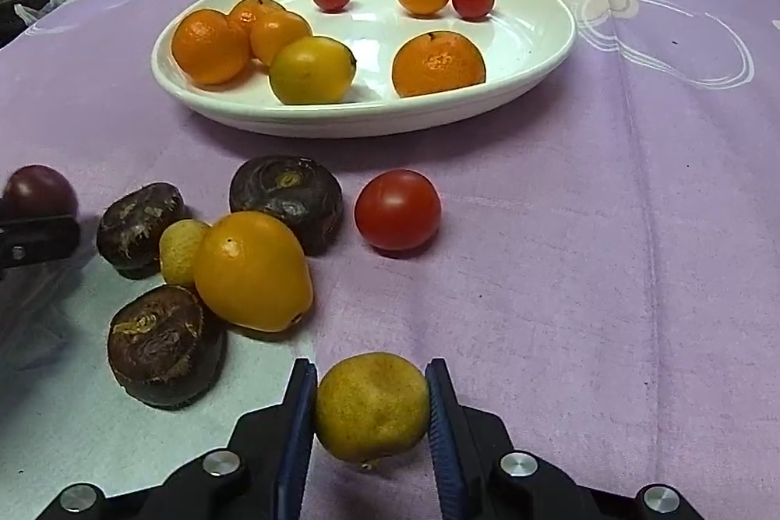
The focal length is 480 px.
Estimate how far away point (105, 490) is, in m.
0.123
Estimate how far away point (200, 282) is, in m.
0.149
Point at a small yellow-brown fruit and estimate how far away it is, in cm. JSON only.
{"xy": [372, 408], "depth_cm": 10.1}
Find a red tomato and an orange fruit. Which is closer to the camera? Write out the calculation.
Red tomato: at (396, 209), depth ≈ 16.5 cm
Orange fruit: at (252, 270), depth ≈ 14.0 cm
Depths: 14.0 < 16.5
Answer: orange fruit
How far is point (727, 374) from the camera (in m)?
0.128
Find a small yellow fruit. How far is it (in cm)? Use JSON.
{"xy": [182, 252], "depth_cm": 16.1}
